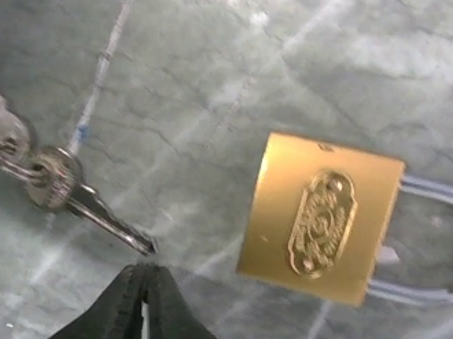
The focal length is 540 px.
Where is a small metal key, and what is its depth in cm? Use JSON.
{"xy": [59, 190], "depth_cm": 15.2}
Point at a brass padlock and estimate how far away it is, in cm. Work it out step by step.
Location: (324, 199)
Edge pixels: (358, 305), (392, 158)
Apparent size = √((392 − 358)² + (305 − 158)²) = 151 px
Physical size ≈ 3.5 cm
Depth = focal length × physical size ÷ apparent size = 540 × 3.5 ÷ 151 = 12.5 cm
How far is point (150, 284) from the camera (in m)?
0.13
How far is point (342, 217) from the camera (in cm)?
12.4
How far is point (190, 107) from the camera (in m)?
0.14
